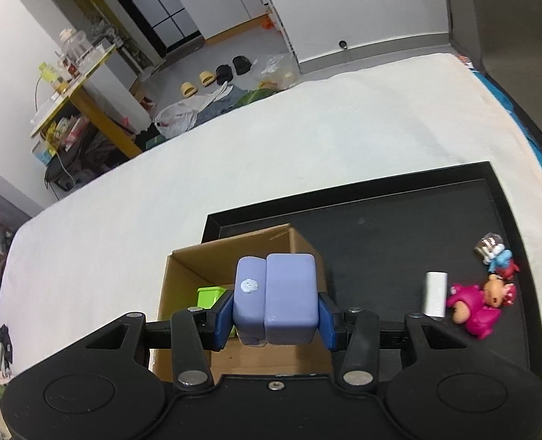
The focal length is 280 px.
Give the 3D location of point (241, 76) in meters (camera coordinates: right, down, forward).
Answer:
(-0.176, -0.865, 1.529)

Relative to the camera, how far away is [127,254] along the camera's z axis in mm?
484

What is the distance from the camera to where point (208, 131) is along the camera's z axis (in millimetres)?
576

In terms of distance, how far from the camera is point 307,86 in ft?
1.717

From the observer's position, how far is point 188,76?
1.901m

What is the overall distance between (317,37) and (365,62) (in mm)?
272

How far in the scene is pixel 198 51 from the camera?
2.197 meters

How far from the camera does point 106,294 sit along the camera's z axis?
0.454 meters

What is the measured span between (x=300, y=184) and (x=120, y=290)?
14.24 inches

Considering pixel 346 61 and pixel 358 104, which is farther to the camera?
pixel 346 61

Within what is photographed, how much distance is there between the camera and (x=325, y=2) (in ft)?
3.281

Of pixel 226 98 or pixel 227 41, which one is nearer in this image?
pixel 226 98

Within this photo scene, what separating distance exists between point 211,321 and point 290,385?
5.2 centimetres

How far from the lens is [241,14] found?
6.269 ft

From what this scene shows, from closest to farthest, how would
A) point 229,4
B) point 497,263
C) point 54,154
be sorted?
1. point 497,263
2. point 54,154
3. point 229,4

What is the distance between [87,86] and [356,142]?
157.8 cm

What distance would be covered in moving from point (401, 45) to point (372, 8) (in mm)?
253

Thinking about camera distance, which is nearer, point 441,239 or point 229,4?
point 441,239

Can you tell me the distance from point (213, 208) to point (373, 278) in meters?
0.269

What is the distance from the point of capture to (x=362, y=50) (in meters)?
1.191

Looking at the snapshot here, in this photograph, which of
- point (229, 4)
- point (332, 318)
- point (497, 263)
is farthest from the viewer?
point (229, 4)

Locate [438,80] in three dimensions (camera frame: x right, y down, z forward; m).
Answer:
(0.295, -0.254, 0.392)

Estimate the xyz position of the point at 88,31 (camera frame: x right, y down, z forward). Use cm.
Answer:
(-175.3, -183.6, 180.7)
